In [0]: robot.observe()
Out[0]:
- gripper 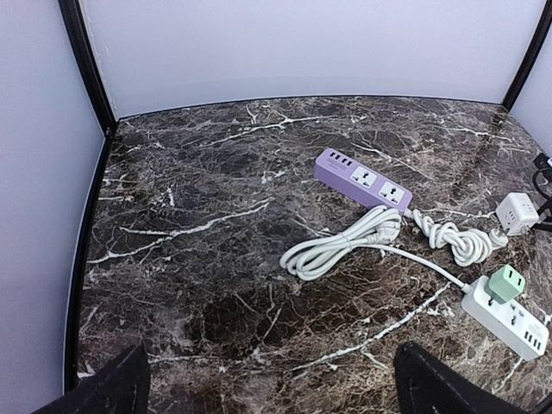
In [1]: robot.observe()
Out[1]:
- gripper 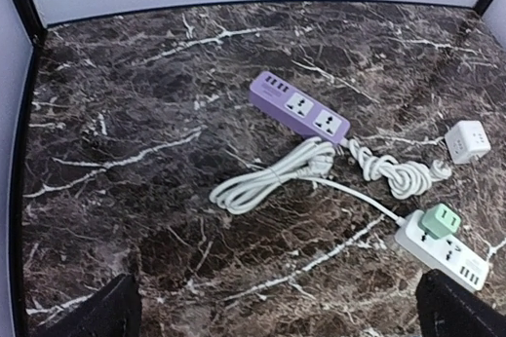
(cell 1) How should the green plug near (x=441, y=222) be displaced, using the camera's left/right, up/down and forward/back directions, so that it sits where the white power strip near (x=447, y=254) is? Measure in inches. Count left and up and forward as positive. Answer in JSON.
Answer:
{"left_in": -1, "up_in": -2, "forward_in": 1}
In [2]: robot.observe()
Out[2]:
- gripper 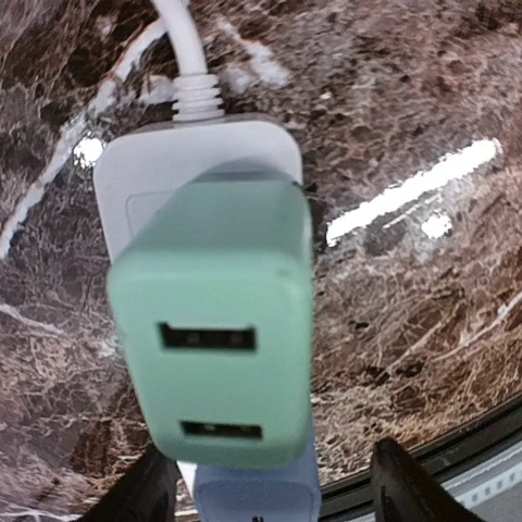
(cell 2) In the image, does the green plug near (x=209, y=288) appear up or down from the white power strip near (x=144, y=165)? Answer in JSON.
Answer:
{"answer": "down"}
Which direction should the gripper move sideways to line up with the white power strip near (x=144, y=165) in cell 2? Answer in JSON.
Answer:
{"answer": "left"}
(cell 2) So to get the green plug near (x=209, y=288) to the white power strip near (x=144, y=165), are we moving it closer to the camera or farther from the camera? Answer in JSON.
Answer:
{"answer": "farther"}
